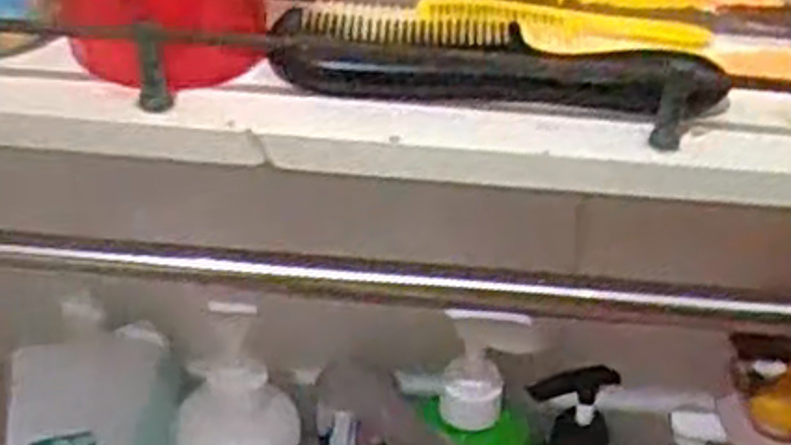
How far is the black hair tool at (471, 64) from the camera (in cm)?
47.0
